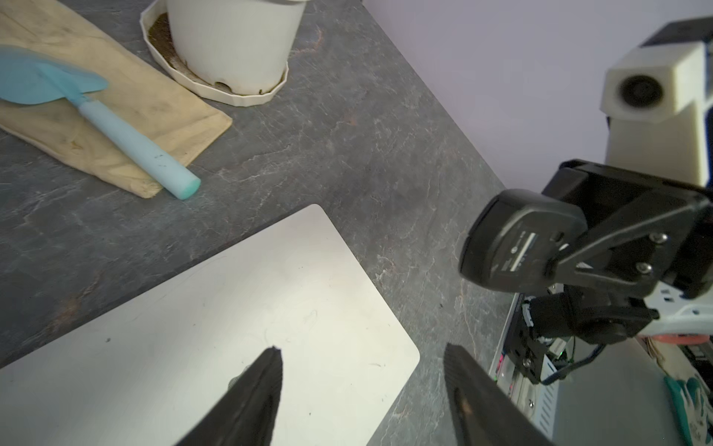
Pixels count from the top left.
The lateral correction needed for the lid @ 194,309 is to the left.
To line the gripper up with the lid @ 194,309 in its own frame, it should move 13.6 cm to the left and 6.6 cm down.
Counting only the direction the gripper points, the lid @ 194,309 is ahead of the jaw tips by 9.0 cm.
